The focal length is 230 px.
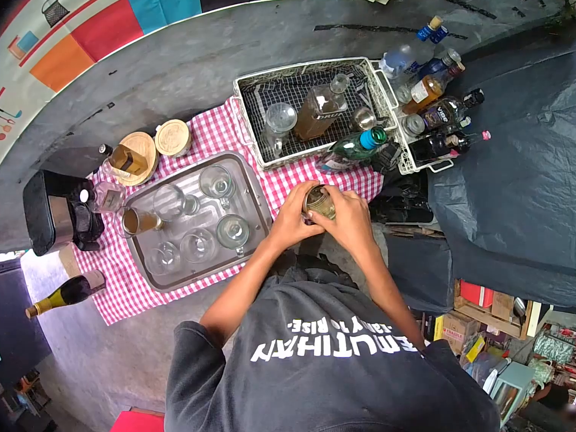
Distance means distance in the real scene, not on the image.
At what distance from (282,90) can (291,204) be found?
0.379m

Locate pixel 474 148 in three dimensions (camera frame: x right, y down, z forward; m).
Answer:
(0.662, -0.248, 0.611)

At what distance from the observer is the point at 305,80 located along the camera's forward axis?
1.970 feet

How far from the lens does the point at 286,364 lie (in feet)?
0.701

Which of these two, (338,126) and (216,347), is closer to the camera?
(216,347)

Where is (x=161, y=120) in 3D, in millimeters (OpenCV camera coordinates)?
(-370, -273, 560)

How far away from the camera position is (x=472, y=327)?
2.386 ft

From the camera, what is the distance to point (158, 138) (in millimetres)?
543

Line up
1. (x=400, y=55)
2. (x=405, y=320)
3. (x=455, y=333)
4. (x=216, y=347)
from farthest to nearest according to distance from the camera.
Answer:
(x=455, y=333)
(x=400, y=55)
(x=405, y=320)
(x=216, y=347)

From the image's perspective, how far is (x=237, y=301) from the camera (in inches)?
16.04

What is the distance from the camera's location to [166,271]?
58.5cm

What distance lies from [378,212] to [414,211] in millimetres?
239

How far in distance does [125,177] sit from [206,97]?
0.322m

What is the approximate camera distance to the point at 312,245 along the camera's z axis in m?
1.328

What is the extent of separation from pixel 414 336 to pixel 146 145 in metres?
0.780

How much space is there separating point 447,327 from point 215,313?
3.878 feet

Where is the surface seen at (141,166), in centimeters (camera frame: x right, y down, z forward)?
(-39.4, -13.0, 52.8)

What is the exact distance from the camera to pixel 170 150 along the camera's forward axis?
553mm

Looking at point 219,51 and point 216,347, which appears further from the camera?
point 219,51

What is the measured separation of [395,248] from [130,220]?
1.401 metres

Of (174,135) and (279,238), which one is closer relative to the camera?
(279,238)

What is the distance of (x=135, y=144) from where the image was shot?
0.545 metres

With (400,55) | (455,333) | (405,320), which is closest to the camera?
(405,320)
